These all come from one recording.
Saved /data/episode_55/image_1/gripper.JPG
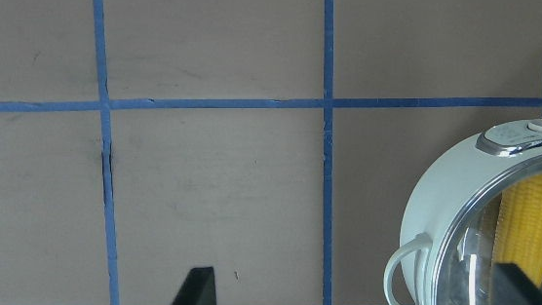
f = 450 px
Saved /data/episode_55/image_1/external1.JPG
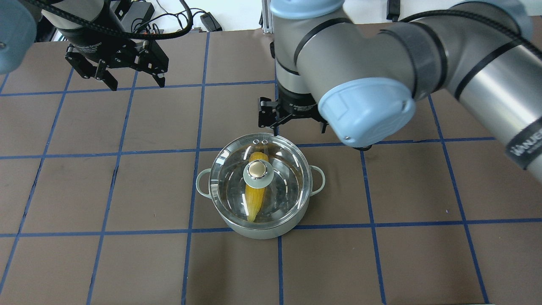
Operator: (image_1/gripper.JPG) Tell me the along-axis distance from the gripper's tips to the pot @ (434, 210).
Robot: I'd say 23.6 centimetres.
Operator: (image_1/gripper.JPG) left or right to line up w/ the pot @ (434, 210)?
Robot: Right, I think.
